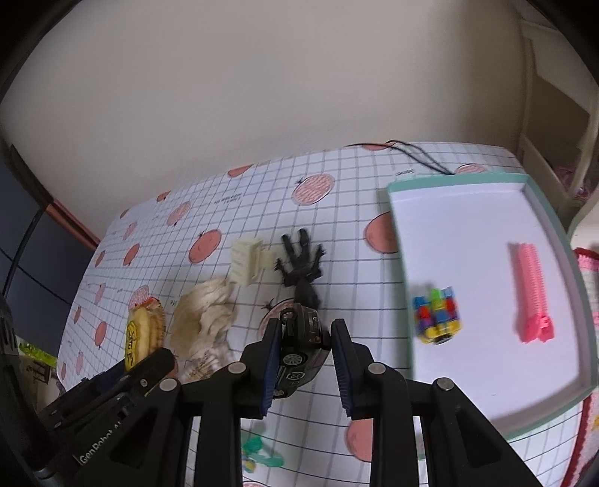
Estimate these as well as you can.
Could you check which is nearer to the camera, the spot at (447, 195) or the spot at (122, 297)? The spot at (447, 195) sits closer.
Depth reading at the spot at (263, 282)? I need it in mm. Estimated at 281mm.
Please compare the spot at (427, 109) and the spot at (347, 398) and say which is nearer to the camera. The spot at (347, 398), it seems.
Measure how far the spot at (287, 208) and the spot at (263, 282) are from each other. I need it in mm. Roughly 124mm.
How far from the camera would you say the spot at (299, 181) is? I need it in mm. I'd estimate 366mm.
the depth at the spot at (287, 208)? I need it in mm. The spot at (287, 208) sits about 339mm away.
